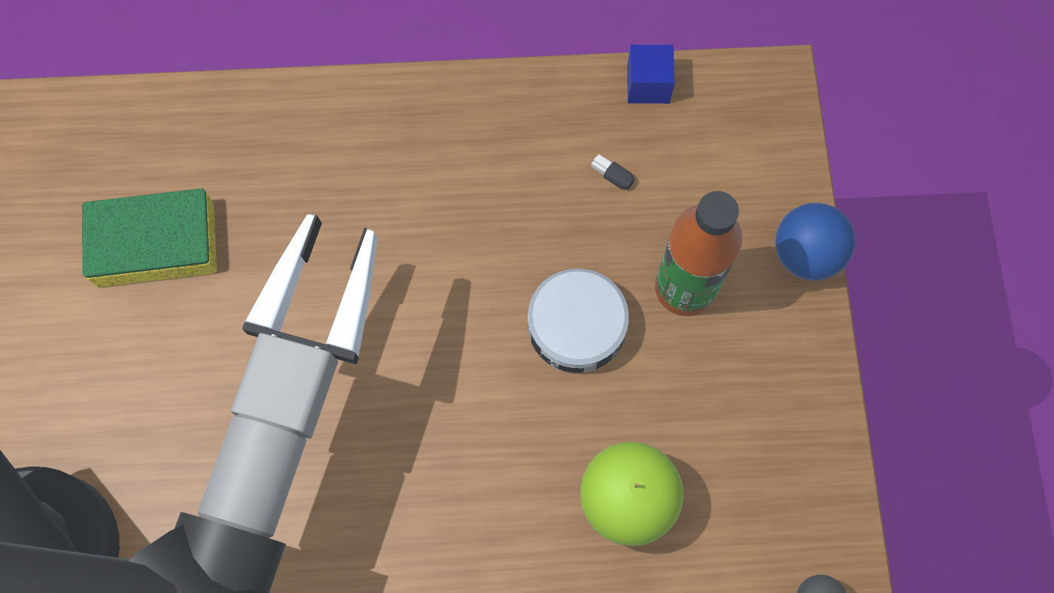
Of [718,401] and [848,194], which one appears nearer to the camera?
[718,401]

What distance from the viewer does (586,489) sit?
880 millimetres

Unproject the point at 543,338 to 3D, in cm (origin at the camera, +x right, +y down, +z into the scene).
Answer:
(1.3, 3.5, 94.0)

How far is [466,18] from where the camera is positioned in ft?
6.084

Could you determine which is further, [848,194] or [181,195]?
[848,194]

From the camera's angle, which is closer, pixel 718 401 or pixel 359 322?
pixel 359 322

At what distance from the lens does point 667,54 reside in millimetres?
1020

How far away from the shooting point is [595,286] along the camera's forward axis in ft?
3.130

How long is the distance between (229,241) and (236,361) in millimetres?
111

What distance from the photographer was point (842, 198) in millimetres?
1756

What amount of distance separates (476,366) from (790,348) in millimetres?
271

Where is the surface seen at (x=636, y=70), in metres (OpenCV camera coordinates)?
(0.098, -0.203, 1.015)

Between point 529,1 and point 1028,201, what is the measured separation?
85.3 cm

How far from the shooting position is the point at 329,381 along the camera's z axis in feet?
2.732

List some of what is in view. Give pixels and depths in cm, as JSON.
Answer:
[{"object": "bottle", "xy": [699, 254], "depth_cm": 85.7}, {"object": "sponge", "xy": [148, 238], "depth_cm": 97.0}]

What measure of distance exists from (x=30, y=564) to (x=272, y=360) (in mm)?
212

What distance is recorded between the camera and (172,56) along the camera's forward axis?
183.1 cm

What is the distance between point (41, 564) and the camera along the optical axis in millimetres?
688
